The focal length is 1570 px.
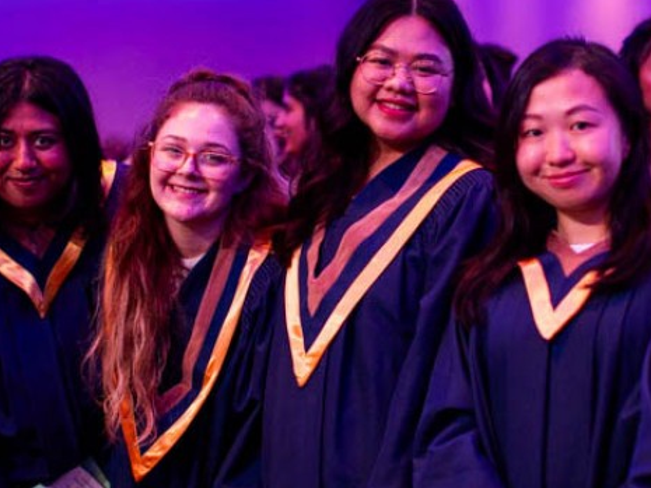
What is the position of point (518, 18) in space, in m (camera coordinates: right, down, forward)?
(1.56, -1.82, 12.56)

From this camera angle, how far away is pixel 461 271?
3.22m

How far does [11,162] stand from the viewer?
12.4 feet

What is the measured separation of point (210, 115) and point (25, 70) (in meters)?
0.55

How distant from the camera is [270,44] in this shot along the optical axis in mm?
14118

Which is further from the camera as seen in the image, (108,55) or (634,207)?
(108,55)

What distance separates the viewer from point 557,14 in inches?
482

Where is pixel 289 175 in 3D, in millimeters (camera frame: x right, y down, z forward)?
(-151, -285, 6510)

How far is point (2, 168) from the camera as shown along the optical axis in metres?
3.79

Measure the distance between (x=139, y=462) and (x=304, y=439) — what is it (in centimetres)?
45

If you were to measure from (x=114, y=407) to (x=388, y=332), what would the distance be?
2.33 ft

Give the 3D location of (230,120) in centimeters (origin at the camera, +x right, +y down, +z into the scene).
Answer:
(-22, -28, 357)

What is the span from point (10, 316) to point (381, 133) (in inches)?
42.2

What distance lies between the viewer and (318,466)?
11.0 feet

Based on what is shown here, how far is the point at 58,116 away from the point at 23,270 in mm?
384

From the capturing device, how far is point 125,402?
3.62 metres

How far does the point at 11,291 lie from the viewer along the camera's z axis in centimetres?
385

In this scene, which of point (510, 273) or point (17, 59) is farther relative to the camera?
point (17, 59)

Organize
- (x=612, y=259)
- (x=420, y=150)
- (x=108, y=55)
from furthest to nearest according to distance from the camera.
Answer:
(x=108, y=55), (x=420, y=150), (x=612, y=259)

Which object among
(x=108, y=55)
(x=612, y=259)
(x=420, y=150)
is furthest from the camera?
(x=108, y=55)

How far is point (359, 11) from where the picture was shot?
350 centimetres

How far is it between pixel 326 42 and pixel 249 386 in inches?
434
